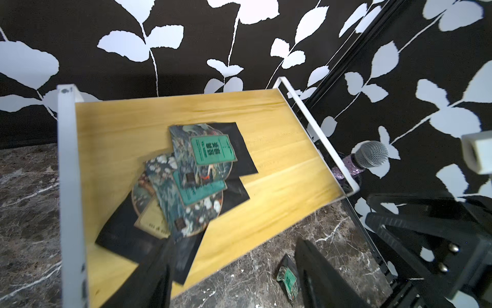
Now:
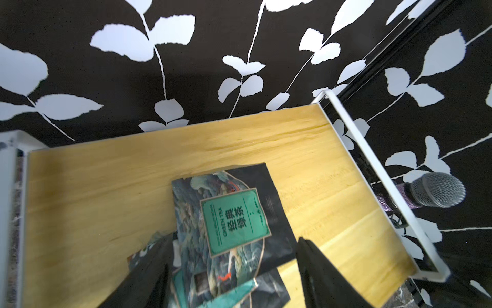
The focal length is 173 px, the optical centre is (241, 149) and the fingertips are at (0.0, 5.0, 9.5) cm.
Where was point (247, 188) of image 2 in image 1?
[221, 133]
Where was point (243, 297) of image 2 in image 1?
[217, 191]
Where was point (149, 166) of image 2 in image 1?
[154, 117]
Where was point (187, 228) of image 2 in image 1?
[180, 151]
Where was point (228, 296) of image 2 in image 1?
[208, 188]
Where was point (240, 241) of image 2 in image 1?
[215, 161]
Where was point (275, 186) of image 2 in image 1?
[242, 135]
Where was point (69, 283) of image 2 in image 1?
[106, 175]
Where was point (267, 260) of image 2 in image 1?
[234, 173]
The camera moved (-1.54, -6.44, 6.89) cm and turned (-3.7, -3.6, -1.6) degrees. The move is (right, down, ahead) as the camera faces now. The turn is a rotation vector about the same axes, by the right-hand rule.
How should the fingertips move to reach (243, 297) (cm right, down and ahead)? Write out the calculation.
Same point in image 1: (217, 191)
Lens distortion: small
With the camera's turn undone = (217, 191) rotated by (3.7, 3.6, 1.6) degrees = (227, 179)
Shift in y = 179 − 297 = -118 px
Pixels from centre = 179 − 149 = 30 px
Depth = (focal length × move down − pixels from centre × move ahead) ÷ shift = (173 × (-6.44) − 30 × 6.89) ÷ (-118) = (-1114.12 − 206.7) ÷ (-118) = -1320.82 ÷ (-118) = 11.2 cm
Right of the camera ≈ 0.1 cm
Down from the camera ≈ 9.0 cm
From the fingertips = (right, down, depth) − fingertips = (0.1, 9.0, 11.2) − (0.0, 5.0, 9.5) = (0.1, 4.0, 1.7) cm
Would closing now pinch that exact spot? no
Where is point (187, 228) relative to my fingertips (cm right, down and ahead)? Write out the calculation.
Same point in image 1: (180, 151)
Lens distortion: small
With the camera's turn undone = (180, 151) rotated by (3.7, 3.6, 1.6) degrees = (192, 138)
Shift in y = 138 − 228 = -90 px
Pixels from centre = 138 − 149 = -11 px
Depth = (focal length × move down − pixels from centre × move ahead) ÷ shift = (173 × (-6.44) − (-11) × 6.89) ÷ (-90) = (-1114.12 − (-75.79)) ÷ (-90) = -1038.33 ÷ (-90) = 11.5 cm
Right of the camera ≈ -3.6 cm
Down from the camera ≈ 4.9 cm
From the fingertips = (right, down, depth) − fingertips = (-3.6, 4.9, 11.5) − (0.0, 5.0, 9.5) = (-3.6, -0.1, 2.0) cm
Would closing now pinch that exact spot? no
